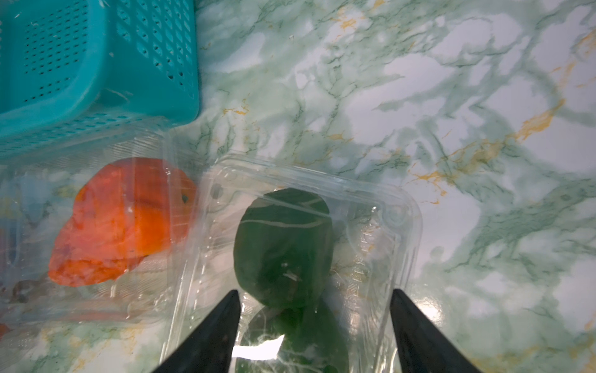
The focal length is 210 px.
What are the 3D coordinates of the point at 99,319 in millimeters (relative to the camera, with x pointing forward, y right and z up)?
(216, -218, -132)

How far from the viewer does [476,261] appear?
0.501 ft

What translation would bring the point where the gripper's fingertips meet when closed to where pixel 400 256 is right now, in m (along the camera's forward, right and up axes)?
(0.068, 0.071, -0.004)

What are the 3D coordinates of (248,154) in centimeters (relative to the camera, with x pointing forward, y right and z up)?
(19.8, -5.7, 2.5)

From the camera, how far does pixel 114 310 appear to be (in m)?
0.213

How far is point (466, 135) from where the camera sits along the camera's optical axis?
0.530 feet

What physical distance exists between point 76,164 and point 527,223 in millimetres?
439

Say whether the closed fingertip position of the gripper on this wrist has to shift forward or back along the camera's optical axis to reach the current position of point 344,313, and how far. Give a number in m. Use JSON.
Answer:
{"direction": "forward", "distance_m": 0.073}

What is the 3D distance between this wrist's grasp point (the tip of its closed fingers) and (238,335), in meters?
0.095

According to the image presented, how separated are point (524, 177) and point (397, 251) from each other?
10.3 centimetres

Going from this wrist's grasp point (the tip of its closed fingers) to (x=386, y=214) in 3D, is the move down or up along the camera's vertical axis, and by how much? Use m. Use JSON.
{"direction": "up", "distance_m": 0.027}

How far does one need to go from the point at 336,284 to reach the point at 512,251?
0.129 meters

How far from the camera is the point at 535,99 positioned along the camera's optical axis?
0.154 meters

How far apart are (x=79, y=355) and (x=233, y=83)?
307 millimetres

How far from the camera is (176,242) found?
178 millimetres

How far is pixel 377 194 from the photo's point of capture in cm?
17.1

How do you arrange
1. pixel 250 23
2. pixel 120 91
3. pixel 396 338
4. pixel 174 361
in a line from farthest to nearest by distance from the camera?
pixel 250 23 → pixel 120 91 → pixel 396 338 → pixel 174 361

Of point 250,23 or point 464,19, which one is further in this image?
point 250,23

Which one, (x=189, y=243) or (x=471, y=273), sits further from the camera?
(x=189, y=243)

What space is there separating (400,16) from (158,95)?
0.212m

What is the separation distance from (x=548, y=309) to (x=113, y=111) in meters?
0.337

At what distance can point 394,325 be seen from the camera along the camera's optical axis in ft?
0.294

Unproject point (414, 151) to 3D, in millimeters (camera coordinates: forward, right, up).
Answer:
(168, 84, 23)

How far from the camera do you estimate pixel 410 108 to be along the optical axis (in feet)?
0.563

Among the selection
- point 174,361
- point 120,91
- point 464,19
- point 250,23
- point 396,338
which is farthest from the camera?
point 250,23

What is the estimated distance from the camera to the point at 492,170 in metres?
0.156

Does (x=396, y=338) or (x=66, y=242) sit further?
(x=66, y=242)
